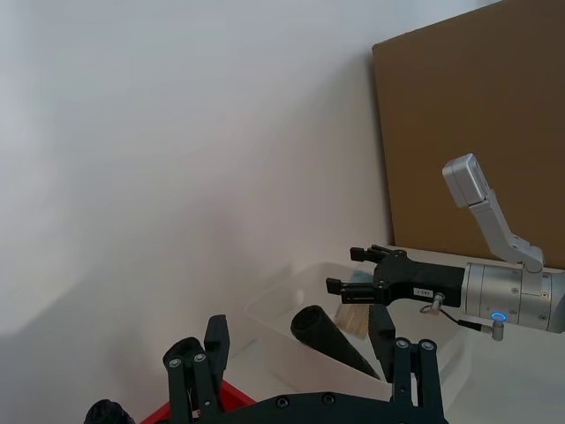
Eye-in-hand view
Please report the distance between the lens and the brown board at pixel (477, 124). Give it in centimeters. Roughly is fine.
73
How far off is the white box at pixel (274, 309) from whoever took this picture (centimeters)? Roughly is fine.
60
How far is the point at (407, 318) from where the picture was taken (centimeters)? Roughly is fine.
56
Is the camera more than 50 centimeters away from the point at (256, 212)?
Yes
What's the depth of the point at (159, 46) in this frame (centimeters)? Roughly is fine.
51
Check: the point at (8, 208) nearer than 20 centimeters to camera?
No
